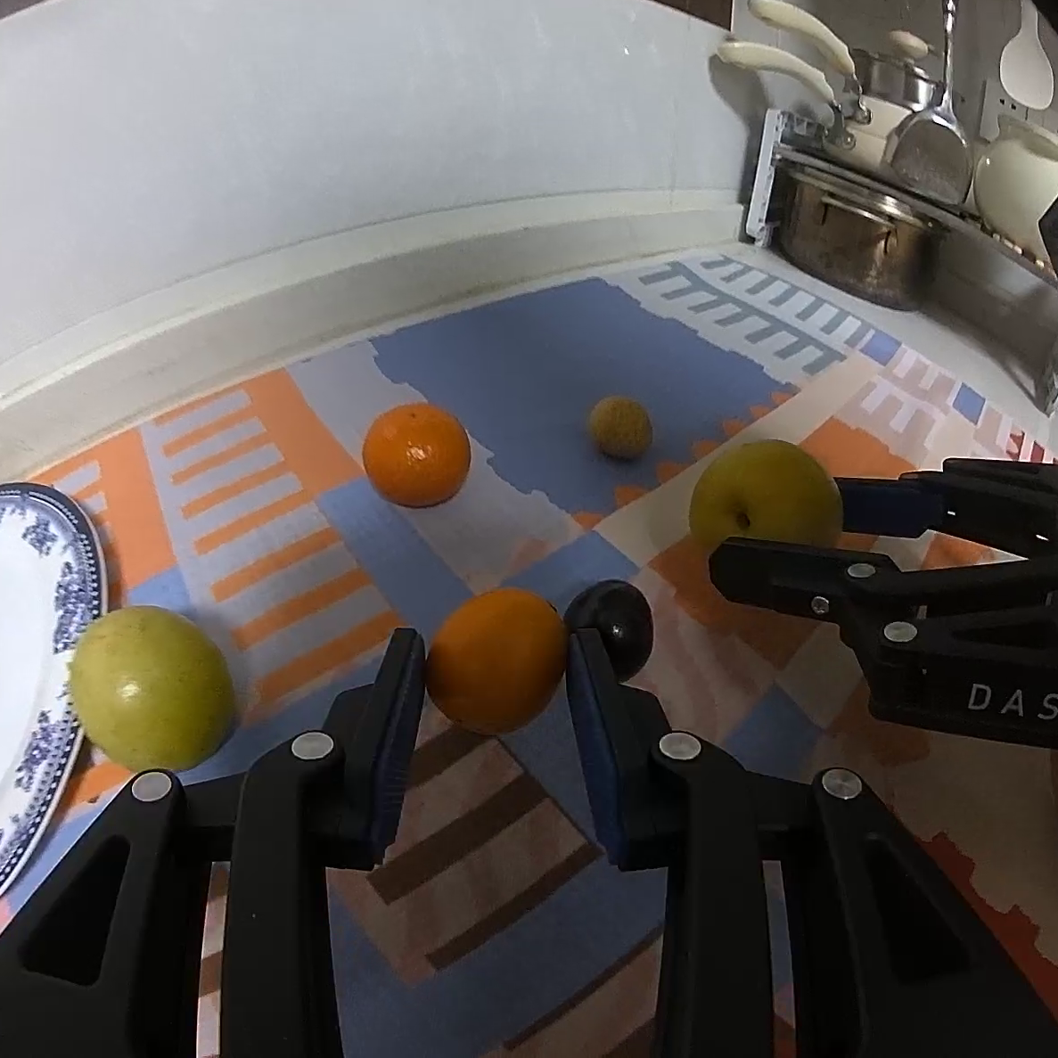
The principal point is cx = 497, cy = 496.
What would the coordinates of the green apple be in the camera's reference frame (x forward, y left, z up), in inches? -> (4.4, 3.4, -1.8)
